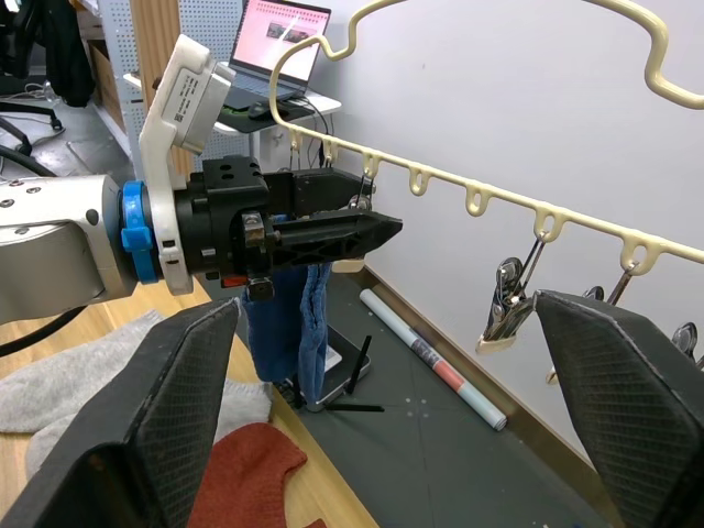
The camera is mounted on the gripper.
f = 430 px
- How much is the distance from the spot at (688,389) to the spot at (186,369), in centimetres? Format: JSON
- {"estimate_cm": 7.7}
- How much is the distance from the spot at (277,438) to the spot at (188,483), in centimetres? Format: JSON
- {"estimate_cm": 29.1}
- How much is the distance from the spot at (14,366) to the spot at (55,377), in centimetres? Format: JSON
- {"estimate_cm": 5.2}
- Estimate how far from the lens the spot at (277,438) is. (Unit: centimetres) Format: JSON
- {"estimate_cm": 34.3}
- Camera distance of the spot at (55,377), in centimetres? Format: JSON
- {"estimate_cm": 36.3}
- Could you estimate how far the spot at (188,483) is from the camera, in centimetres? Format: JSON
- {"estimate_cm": 7.3}
